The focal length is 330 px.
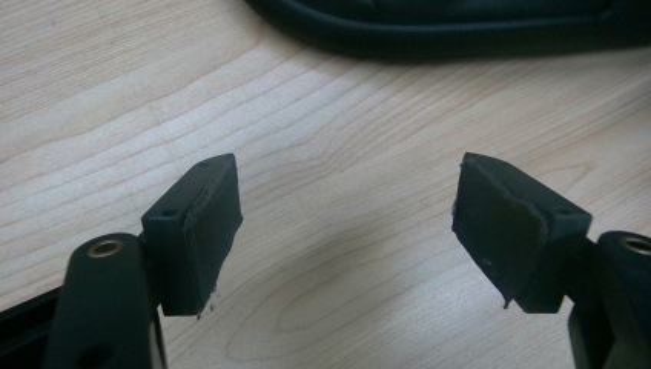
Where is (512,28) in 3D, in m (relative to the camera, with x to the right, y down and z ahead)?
(0.085, -0.071, 0.150)

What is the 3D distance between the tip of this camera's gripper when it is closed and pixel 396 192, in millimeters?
45

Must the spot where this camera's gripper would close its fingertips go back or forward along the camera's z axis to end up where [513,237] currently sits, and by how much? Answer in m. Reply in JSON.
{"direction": "back", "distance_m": 0.029}

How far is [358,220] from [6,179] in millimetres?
149

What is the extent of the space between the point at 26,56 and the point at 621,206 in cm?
27.7

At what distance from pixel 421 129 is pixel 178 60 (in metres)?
0.117

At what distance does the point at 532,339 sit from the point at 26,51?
0.254 meters

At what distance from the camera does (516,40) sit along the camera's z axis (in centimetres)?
15.3

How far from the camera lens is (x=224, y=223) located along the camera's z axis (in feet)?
0.301

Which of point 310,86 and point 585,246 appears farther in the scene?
point 310,86

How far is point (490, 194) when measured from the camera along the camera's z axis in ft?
0.282

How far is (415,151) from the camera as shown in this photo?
14.8 centimetres

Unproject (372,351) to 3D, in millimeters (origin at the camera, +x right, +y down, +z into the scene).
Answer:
(18, 65, 129)

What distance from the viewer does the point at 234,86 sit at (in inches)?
6.00

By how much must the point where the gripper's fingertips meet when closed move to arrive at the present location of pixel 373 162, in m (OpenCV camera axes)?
(0.016, -0.005, 0.039)

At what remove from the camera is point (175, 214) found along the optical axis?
0.071 m

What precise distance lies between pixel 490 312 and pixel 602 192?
0.076 meters

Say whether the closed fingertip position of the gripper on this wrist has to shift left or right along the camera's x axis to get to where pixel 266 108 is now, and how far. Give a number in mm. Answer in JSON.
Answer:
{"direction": "left", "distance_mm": 31}

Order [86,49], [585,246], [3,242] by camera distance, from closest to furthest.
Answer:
[585,246], [3,242], [86,49]

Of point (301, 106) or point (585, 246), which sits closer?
point (585, 246)

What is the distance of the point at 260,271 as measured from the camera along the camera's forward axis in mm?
134

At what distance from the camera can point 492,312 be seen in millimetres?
134

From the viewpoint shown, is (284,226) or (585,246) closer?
(585,246)

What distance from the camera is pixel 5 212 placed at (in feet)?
0.447

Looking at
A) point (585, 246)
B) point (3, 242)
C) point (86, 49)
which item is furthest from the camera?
point (86, 49)

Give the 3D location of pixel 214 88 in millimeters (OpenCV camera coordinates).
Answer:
(-51, -44, 152)
